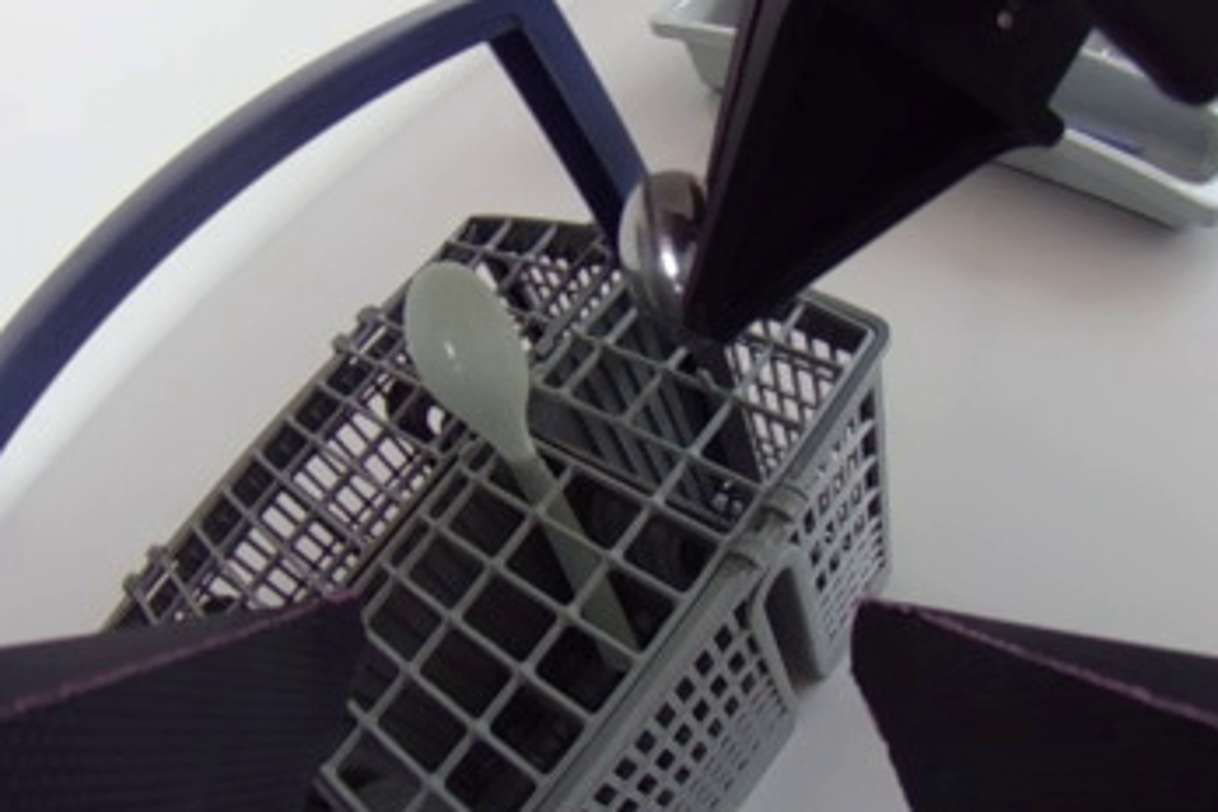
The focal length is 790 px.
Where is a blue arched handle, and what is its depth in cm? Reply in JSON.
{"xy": [505, 12], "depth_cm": 14.5}
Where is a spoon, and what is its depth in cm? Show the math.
Location: (467, 344)
Edge pixels: (430, 269), (592, 625)
Apparent size = √((592 - 430)² + (625 - 269)²) = 391 px
Real size ≈ 7.8 cm
Distance from the camera = focal length · real size / apparent size = 790 · 7.8 / 391 = 15.8 cm
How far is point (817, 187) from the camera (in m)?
0.123
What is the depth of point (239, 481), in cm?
21.6
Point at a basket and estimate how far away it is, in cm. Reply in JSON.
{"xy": [575, 764], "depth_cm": 13.7}
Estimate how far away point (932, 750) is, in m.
0.082
